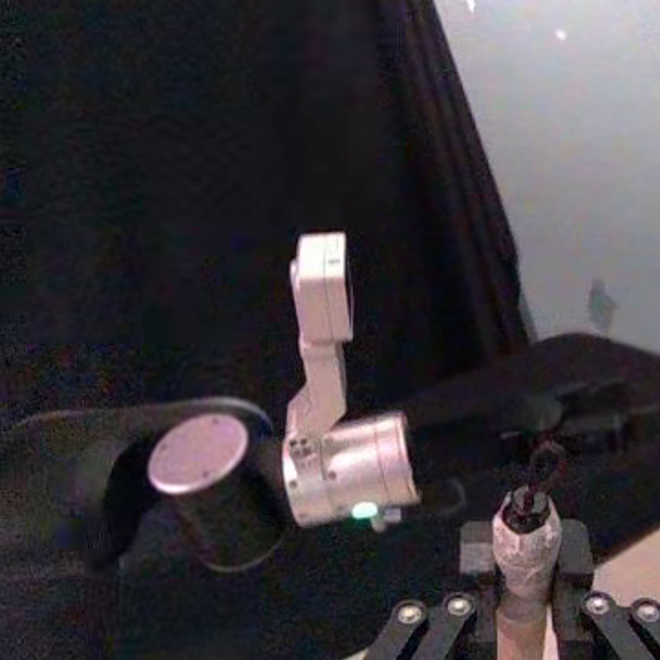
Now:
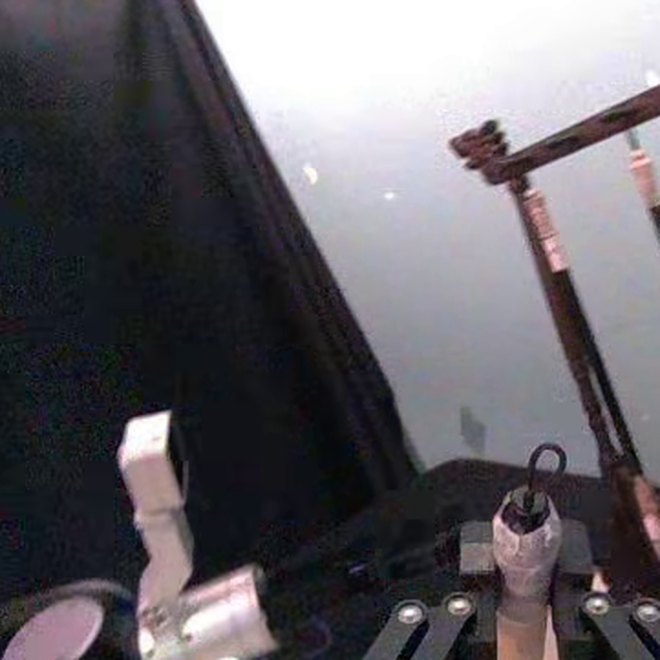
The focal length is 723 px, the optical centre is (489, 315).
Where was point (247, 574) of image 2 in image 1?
[395, 422]
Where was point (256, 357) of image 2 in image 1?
[385, 195]
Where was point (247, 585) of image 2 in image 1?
[396, 434]
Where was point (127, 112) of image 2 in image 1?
out of view
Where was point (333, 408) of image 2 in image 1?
[455, 260]
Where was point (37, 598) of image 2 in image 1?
[182, 406]
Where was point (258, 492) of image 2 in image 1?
[371, 332]
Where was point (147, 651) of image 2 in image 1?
[290, 481]
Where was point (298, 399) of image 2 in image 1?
[421, 245]
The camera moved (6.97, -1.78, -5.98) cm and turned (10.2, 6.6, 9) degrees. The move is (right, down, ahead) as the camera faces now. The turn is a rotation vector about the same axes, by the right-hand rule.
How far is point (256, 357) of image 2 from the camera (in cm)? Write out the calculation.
Match in image 1: (385, 195)
Lens distortion: small
Without the rotation = (385, 195) rotated by (-10.2, -6.6, -9) degrees = (292, 348)
Disparity in x = 292 − 256 = 36 px
Pixels from centre = 292 − 489 = -197 px
Depth = (focal length × move right − pixels from centre × move ahead) ÷ disparity = (723 × 6.97 − (-197) × (-5.98)) ÷ 36 = (5039.31 − 1178.06) ÷ 36 = 3861.25 ÷ 36 = 107.3 cm
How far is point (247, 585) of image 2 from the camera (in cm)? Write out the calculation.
Match in image 1: (396, 434)
Lens distortion: small
Without the rotation = (396, 434) rotated by (-10.2, -6.6, -9) degrees = (335, 597)
Disparity in x = 335 − 247 = 88 px
Pixels from centre = 335 − 489 = -154 px
Depth = (focal length × move right − pixels from centre × move ahead) ÷ disparity = (723 × 6.97 − (-154) × (-5.98)) ÷ 88 = (5039.31 − 920.92) ÷ 88 = 4118.39 ÷ 88 = 46.8 cm
